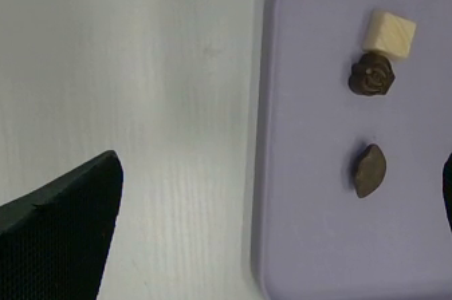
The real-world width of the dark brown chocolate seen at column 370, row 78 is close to 0.026 metres.
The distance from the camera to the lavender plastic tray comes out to 0.331 metres.
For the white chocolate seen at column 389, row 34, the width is 0.027 metres.
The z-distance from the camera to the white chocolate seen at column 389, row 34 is 0.316 metres.
